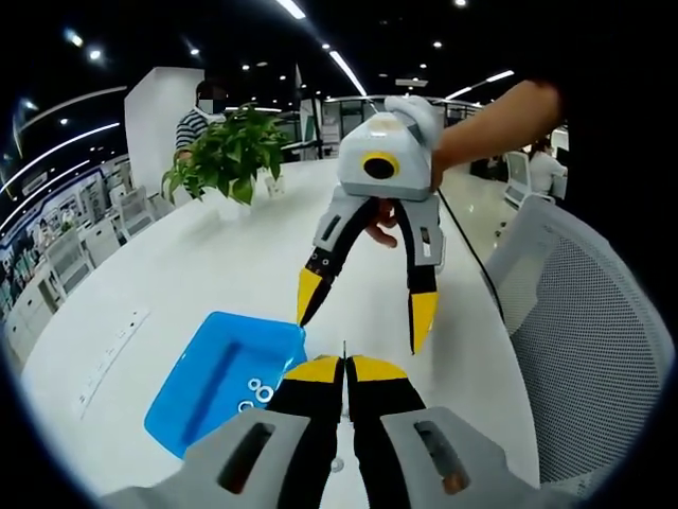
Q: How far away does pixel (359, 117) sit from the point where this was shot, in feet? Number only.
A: 17.3
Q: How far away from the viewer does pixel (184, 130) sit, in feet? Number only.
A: 3.3
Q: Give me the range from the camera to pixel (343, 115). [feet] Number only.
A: 17.3
